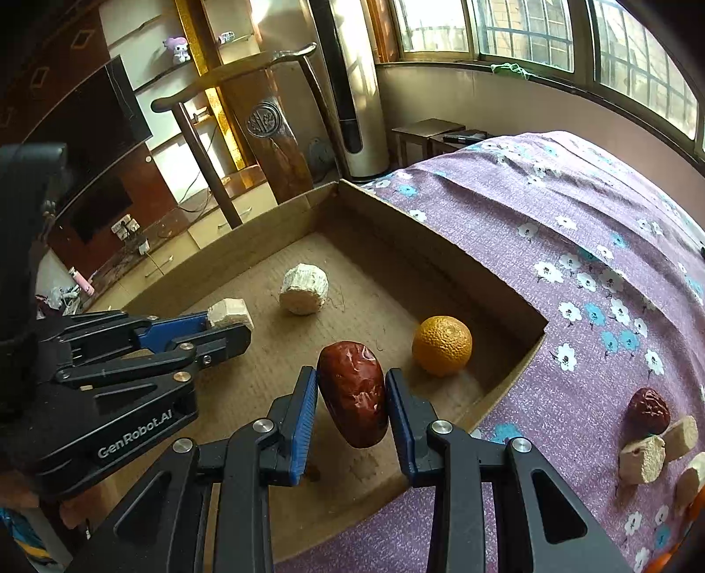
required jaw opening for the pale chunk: 29 mm
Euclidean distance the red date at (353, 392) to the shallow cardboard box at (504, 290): 99 mm
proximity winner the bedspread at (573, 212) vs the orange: the orange
